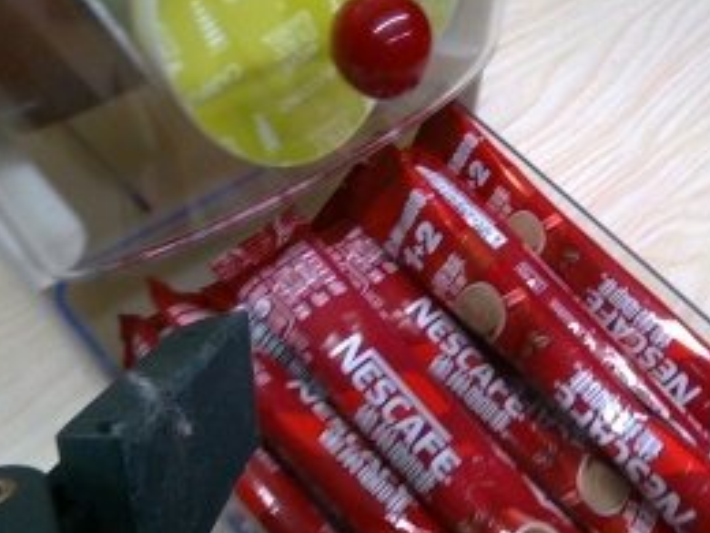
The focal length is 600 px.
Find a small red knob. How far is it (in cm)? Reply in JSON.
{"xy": [383, 36], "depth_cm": 9.4}
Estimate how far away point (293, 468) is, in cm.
12.7
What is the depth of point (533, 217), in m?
0.17
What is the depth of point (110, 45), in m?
0.09
